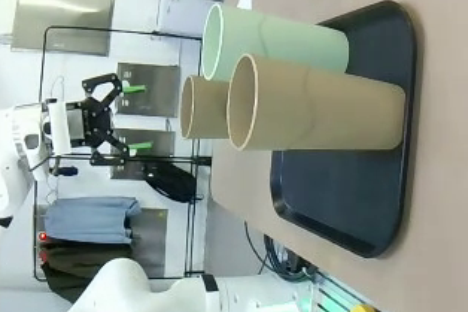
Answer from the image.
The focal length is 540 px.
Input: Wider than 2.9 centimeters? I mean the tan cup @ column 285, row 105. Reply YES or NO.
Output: YES
